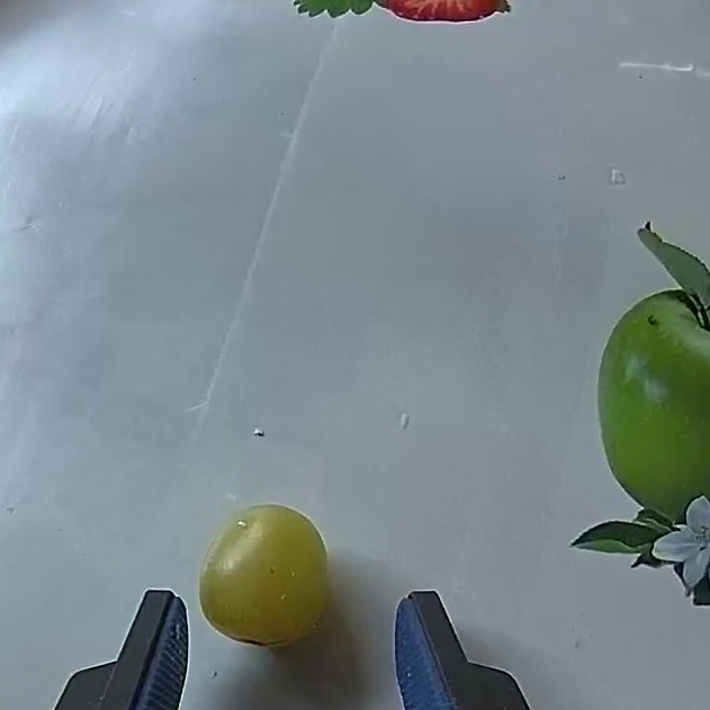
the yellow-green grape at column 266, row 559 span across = 2.3 cm.
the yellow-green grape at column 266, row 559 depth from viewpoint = 11.9 cm.
